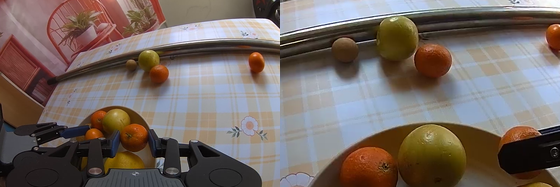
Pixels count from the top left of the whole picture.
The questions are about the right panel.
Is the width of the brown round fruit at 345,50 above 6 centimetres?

No.

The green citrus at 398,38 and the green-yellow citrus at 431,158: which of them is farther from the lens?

The green citrus.

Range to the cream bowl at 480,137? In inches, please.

8.2 inches.

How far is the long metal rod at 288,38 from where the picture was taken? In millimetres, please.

279 millimetres.

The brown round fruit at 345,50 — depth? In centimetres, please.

28.0 centimetres.

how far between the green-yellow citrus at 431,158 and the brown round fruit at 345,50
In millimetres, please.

164 millimetres.

